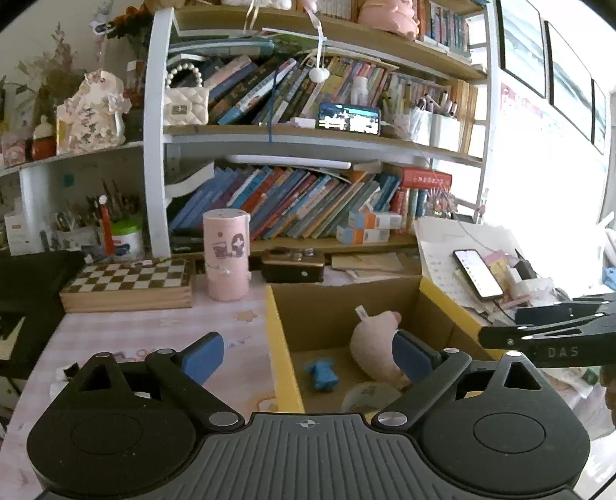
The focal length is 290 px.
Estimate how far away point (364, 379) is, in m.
0.36
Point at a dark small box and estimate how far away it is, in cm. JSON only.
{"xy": [292, 267], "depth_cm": 58.4}
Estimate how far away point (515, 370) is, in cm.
7.4
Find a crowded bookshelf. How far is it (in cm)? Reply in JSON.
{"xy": [308, 200], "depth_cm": 72.7}
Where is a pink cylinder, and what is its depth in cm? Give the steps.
Location: (226, 255)
Opposite edges: (204, 255), (249, 255)
Size in pixels = 249 - 204 = 45 px
True size ≈ 8.3 cm
Distance = focal length * true size / size in pixels = 290 * 8.3 / 45 = 53.5 cm
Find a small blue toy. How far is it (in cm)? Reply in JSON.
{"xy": [322, 375], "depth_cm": 33.9}
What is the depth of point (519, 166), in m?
1.18
